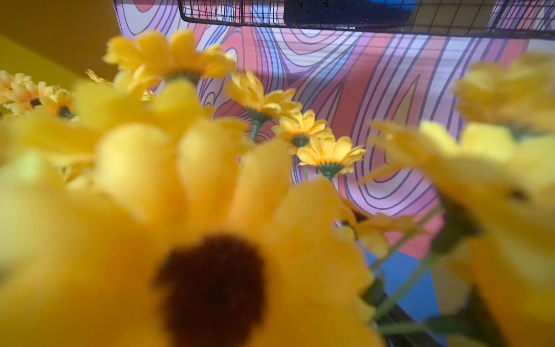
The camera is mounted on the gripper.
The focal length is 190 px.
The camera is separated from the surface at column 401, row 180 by 38.5 centimetres.
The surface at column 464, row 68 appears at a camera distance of 29.3 centimetres.
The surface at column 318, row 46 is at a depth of 36.7 centimetres.
